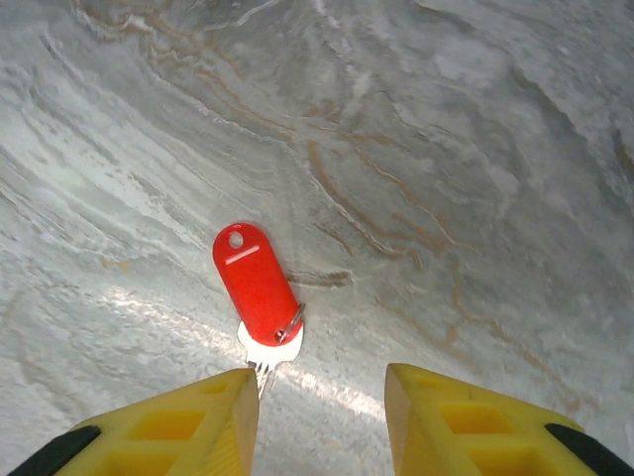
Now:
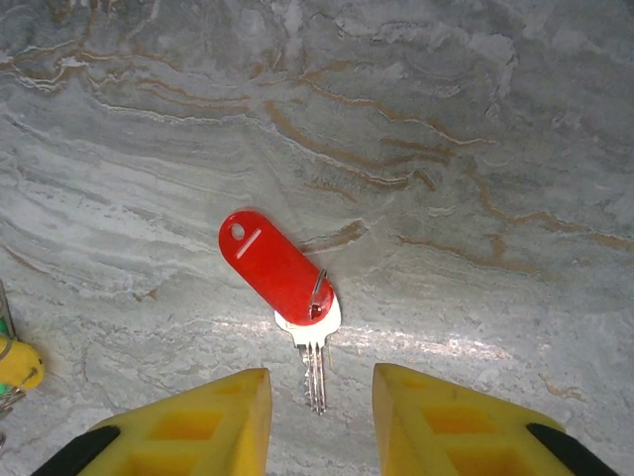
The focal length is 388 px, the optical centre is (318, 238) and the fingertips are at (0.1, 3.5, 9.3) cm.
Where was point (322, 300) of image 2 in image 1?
[289, 328]
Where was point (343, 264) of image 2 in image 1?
[319, 303]
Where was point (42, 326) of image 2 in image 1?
out of view
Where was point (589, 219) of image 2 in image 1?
[524, 338]
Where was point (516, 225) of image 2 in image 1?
[470, 323]
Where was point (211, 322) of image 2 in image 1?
[172, 312]
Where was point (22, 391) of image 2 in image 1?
out of view
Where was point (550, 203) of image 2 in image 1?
[501, 316]
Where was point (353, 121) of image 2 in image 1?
[376, 189]
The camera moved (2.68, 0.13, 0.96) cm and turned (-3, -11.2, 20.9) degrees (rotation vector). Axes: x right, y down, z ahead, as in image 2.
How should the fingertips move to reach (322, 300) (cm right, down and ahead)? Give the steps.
Same point in image 1: (289, 328)
Lens distortion: small
With the camera's turn undone = (289, 328) rotated by (3, 11.2, -20.9) degrees = (394, 299)
Disparity in x = 394 - 322 = 72 px
Pixels from centre = 394 - 318 = 76 px
Depth = (focal length · move right - pixels from centre · move ahead) / disparity = (388 · 2.68 - 76 · 0.96) / 72 = (1039.84 - 72.96) / 72 = 966.88 / 72 = 13.4 cm
Right of the camera = (x - centre x) · depth / focal length = (322 - 318) · 13.4 / 388 = 0.1 cm
Down from the camera = (y - centre y) · depth / focal length = (300 - 238) · 13.4 / 388 = 2.1 cm
From the fingertips = (right, down, depth) - fingertips = (0.1, 2.1, 13.4) - (0.1, 3.5, 9.3) = (0.0, -1.4, 4.1) cm
Would closing now pinch that exact spot? no
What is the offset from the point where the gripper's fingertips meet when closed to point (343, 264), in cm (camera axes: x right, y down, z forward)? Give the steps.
Same point in image 1: (319, 303)
Lens distortion: small
With the camera's turn undone = (319, 303) rotated by (3, 11.2, -20.9) degrees = (414, 265)
Disparity in x = 414 - 343 = 71 px
Pixels from centre = 414 - 318 = 96 px
Depth = (focal length · move right - pixels from centre · move ahead) / disparity = (388 · 2.68 - 96 · 0.96) / 71 = (1039.84 - 92.16) / 71 = 947.68 / 71 = 13.3 cm
Right of the camera = (x - centre x) · depth / focal length = (343 - 318) · 13.3 / 388 = 0.9 cm
Down from the camera = (y - centre y) · depth / focal length = (264 - 238) · 13.3 / 388 = 0.9 cm
From the fingertips = (right, down, depth) - fingertips = (0.9, 0.9, 13.3) - (0.1, 3.5, 9.3) = (0.8, -2.6, 4.0) cm
Would closing now pinch that exact spot? no
